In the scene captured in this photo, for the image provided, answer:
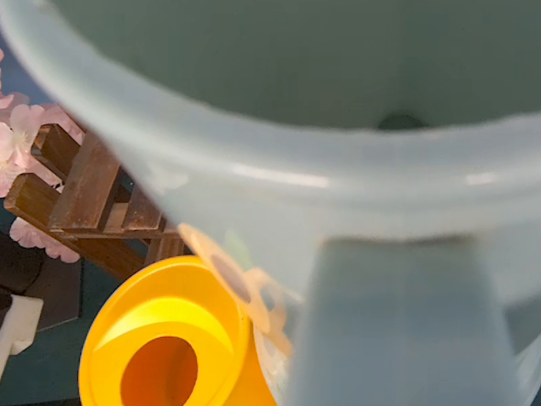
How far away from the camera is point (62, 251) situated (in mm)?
378

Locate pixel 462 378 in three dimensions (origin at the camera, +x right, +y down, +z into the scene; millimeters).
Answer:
(18, 15, 40)

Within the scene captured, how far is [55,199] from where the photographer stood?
35.4cm

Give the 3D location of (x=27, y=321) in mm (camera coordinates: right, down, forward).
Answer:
(-141, 63, 335)

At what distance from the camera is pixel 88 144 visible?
0.369m

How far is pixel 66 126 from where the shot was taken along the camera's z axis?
36.8cm

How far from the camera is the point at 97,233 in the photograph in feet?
1.132

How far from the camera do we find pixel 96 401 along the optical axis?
28.9 centimetres

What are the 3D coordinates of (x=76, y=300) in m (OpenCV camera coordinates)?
(-0.215, 0.101, 0.630)

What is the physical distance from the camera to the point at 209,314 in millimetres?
296

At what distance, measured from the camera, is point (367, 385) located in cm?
4.3

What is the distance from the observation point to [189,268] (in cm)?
30.8
